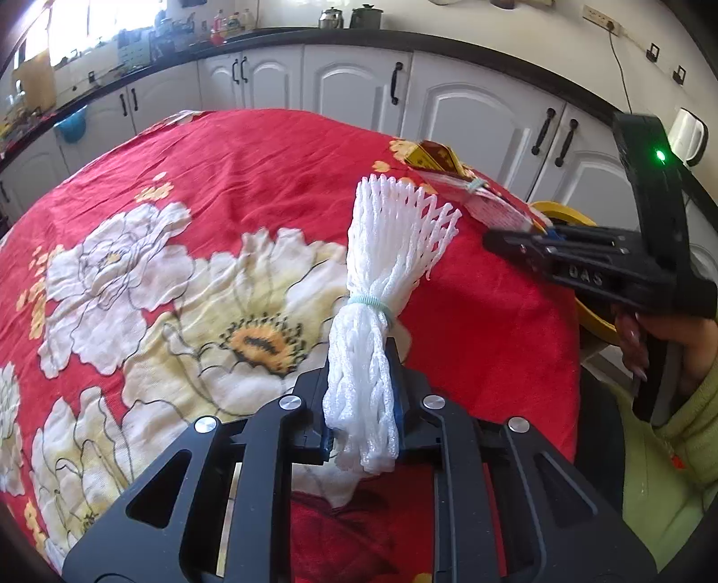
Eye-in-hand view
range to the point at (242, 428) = 2.8 in
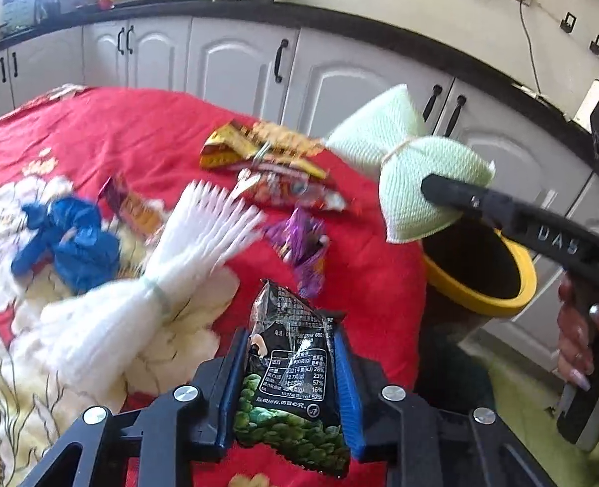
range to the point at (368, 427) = 2.5 in
